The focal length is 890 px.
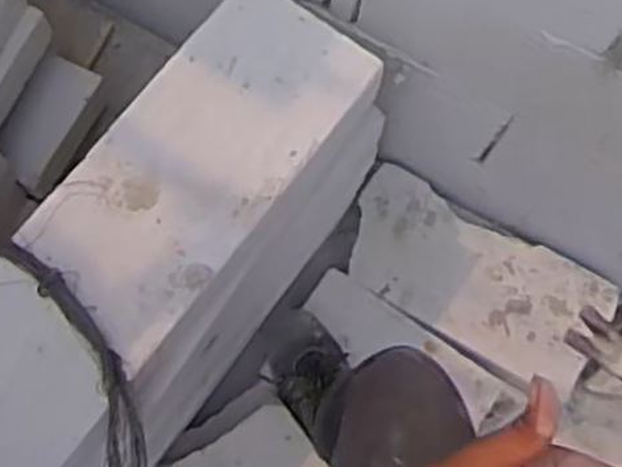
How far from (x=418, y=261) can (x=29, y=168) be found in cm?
64.5

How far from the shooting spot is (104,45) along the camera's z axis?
1.669 metres

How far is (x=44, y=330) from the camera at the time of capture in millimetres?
953

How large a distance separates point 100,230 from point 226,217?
140 mm

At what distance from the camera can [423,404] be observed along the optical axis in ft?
2.793

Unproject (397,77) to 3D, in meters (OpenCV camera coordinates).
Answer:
(0.117, -0.216, 1.234)

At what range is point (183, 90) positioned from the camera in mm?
1030

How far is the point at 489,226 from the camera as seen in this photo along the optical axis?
1551 mm

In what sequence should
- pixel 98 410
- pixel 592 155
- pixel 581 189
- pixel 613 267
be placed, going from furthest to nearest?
pixel 613 267, pixel 581 189, pixel 592 155, pixel 98 410

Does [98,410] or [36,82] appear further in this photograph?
[36,82]

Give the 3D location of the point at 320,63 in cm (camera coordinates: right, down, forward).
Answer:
(1.1, -19.9, 104.3)

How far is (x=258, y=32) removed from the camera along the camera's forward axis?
1059mm

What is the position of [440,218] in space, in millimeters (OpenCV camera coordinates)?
(214, -27, 1524)

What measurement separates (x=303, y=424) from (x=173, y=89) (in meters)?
0.576

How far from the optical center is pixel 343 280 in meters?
1.522

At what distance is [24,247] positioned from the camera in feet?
3.166

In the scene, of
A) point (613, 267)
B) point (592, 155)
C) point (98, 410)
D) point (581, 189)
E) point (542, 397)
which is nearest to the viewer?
point (542, 397)

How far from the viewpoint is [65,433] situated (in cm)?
92.5

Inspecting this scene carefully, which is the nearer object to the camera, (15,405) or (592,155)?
(15,405)

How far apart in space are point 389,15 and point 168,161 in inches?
14.86

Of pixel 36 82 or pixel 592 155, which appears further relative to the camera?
pixel 36 82

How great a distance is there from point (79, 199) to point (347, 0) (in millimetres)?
454

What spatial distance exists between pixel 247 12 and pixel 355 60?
14.9 cm
